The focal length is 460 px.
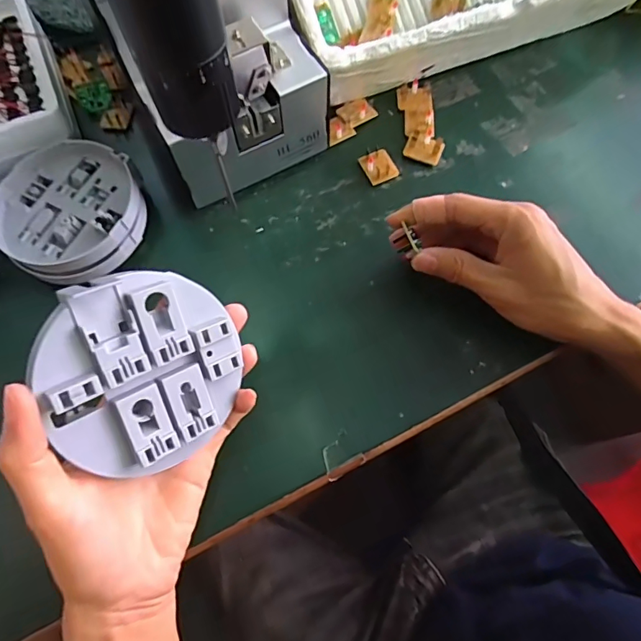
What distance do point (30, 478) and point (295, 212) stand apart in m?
0.254

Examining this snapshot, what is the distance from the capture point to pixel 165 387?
0.773ft

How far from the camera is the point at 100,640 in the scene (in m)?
0.231

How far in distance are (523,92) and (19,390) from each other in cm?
44.3

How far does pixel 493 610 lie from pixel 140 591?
12.07 inches

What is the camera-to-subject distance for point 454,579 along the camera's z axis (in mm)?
441

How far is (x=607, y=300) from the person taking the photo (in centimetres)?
28.3

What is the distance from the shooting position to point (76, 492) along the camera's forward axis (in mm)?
216

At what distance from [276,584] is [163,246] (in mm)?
354

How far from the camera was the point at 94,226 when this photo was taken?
32.8 cm

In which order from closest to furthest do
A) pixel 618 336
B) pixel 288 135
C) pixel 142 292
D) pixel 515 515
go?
pixel 142 292
pixel 618 336
pixel 288 135
pixel 515 515

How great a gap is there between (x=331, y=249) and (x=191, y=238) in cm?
11.2

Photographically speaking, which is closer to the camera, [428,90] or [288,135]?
[288,135]

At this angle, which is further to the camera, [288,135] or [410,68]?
[410,68]

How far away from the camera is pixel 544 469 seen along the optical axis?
0.482 m

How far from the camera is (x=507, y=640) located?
34.3cm

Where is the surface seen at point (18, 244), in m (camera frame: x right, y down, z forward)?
(-0.220, -0.055, 0.335)

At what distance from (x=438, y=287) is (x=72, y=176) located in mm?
291

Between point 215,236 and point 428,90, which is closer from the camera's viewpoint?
point 215,236

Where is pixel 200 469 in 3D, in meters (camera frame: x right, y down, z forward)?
(-0.071, 0.088, 0.273)

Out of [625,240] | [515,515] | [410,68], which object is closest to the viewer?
[410,68]

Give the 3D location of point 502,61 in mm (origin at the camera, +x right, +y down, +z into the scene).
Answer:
(167, -239, 425)

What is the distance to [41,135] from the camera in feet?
1.178
